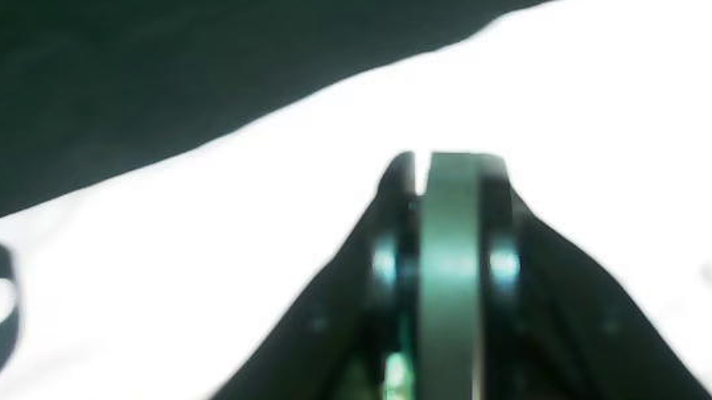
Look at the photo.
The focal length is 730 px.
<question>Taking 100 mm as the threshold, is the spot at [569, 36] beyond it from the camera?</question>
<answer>yes</answer>
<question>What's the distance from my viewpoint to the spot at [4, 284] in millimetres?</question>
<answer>199</answer>
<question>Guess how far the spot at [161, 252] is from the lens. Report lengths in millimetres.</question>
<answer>194</answer>
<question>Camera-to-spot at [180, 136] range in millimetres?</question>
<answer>202</answer>
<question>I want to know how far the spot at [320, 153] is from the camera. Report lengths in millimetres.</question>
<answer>193</answer>
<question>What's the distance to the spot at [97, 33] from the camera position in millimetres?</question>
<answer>214</answer>
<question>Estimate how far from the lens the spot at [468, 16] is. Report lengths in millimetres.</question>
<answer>198</answer>
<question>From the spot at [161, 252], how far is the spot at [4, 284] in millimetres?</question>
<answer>41</answer>
